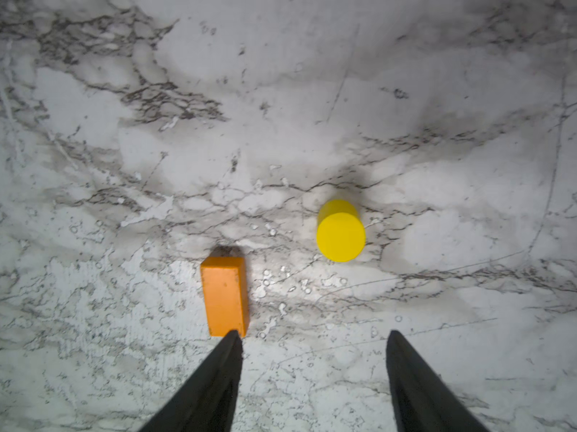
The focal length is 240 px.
Two claims: the yellow cylinder located at (340,234) is to the left of the orange block located at (223,272), or the yellow cylinder located at (340,234) is to the right of the orange block located at (223,272), from the camera's view. Which direction appears in the true claim: left or right?
(A) right (B) left
Answer:
A
If the orange block located at (223,272) tows the yellow cylinder located at (340,234) behind it, which way is the pair heading in the image, left or right?
(A) left (B) right
Answer:
A
